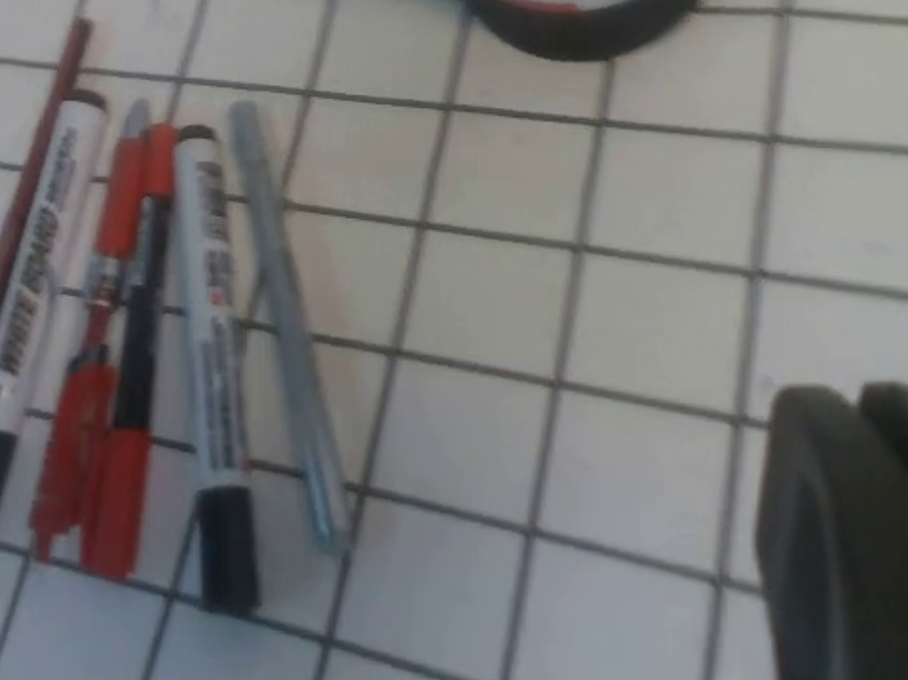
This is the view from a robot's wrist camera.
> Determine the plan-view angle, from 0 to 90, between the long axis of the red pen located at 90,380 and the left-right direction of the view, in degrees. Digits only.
85
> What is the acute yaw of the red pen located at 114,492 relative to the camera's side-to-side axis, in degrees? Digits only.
90
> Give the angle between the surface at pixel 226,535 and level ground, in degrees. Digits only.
13
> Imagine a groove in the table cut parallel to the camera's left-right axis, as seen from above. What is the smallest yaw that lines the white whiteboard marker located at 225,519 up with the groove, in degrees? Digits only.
80
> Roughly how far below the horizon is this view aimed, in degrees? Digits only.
68
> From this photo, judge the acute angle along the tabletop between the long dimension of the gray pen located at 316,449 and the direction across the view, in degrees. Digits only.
75
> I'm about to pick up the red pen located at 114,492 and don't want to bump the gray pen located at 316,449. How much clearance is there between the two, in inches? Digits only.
0.7
